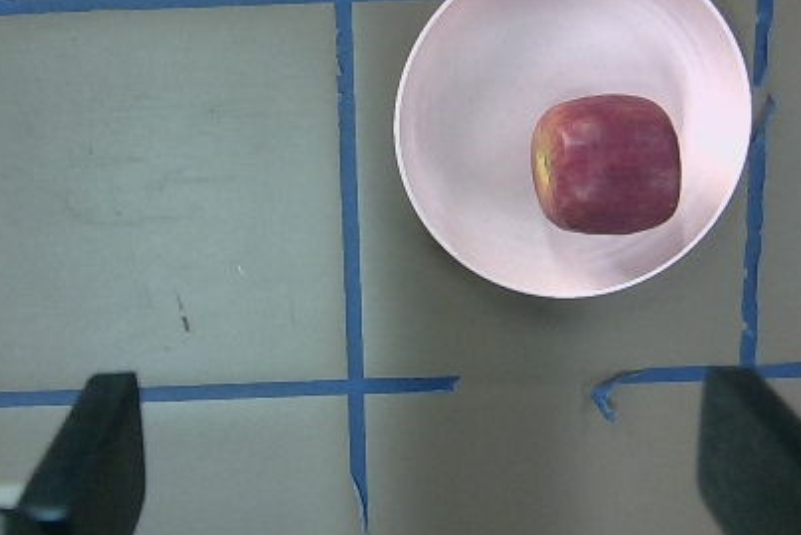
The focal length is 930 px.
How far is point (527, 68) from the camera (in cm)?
52.6
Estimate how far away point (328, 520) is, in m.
0.579
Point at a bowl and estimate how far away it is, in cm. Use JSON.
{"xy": [571, 20], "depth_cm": 52.1}
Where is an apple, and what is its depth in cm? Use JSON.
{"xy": [603, 150], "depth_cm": 46.2}
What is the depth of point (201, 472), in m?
0.574
